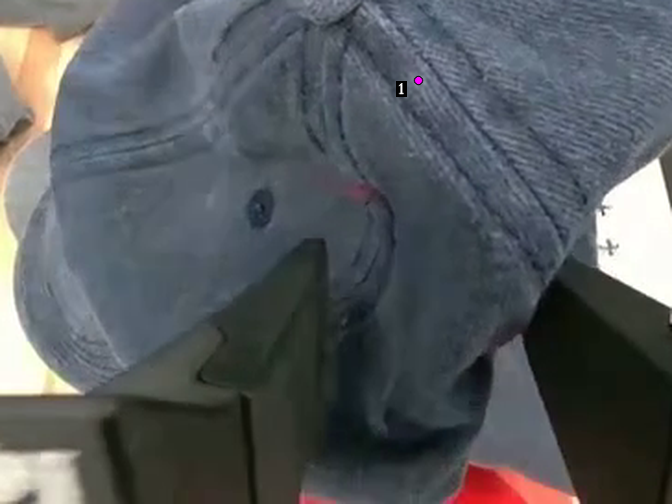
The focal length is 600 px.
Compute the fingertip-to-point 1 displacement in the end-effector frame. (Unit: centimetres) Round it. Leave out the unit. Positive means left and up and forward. 0, 4, -1
